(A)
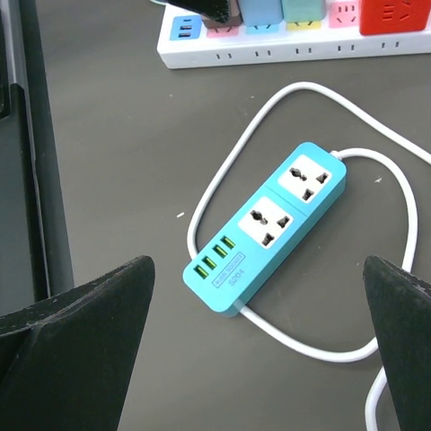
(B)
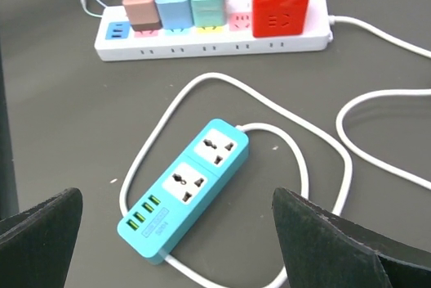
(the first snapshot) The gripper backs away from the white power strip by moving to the left.
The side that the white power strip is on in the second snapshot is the left.
